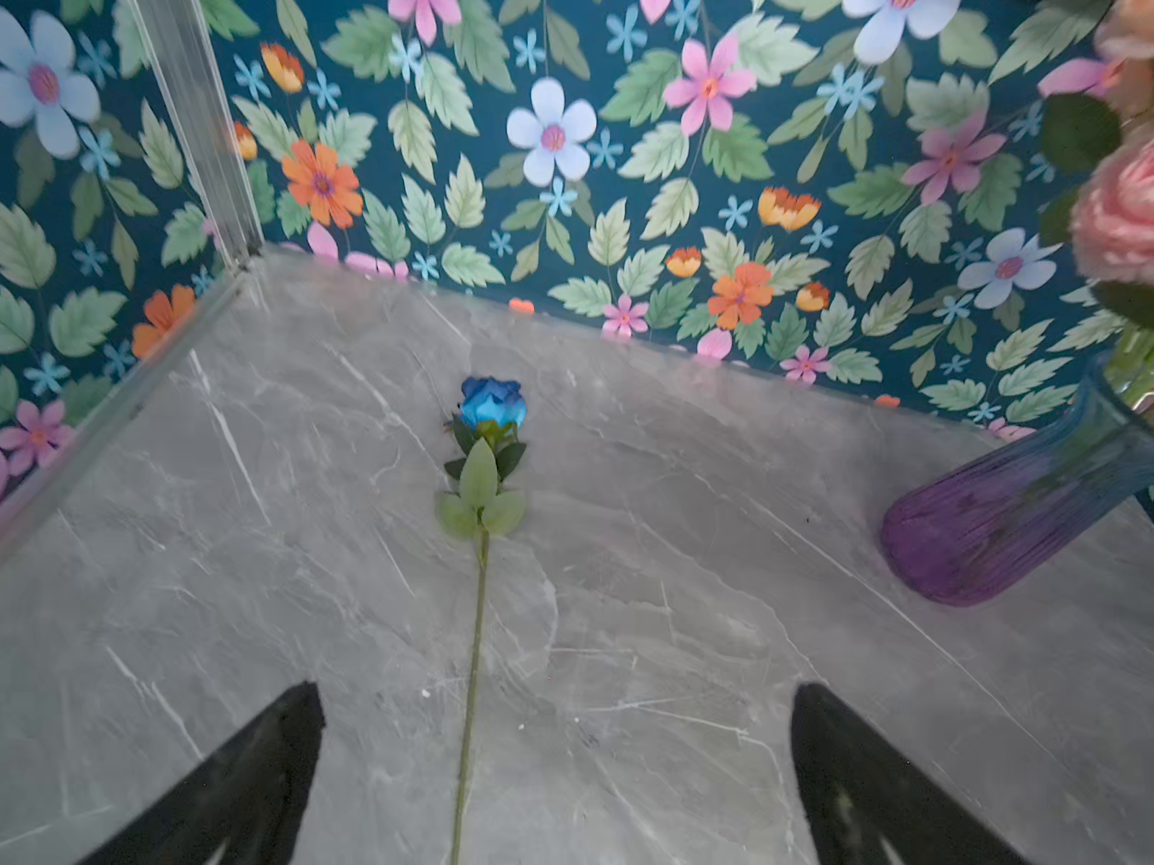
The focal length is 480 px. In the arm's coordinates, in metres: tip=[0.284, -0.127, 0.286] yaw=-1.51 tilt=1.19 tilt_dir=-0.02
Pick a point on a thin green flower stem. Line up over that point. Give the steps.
Thin green flower stem: at (465, 761)
Spot straight below the gripper: (463, 834)
Offset right in the image ≈ -0.003 m
Offset up in the image ≈ 0.035 m
Image right, in the arm's axes = (cos(yaw), sin(yaw)) = (cos(-1.51), sin(-1.51)) = (0.061, -0.998)
Image up, in the arm's axes = (-sin(yaw), cos(yaw)) = (0.998, 0.061)
Move = offset right × image right + offset up × image up = -0.003 × (0.061, -0.998) + 0.035 × (0.998, 0.061) = (0.035, 0.005) m
New position = tip + move = (0.284, -0.127) + (0.035, 0.005) = (0.319, -0.122) m
Length of the move = √(0.035² + 0.005²) = 0.035 m
Already lined up (within 0.02 m)? 0.035 ≥ 0.02, so no
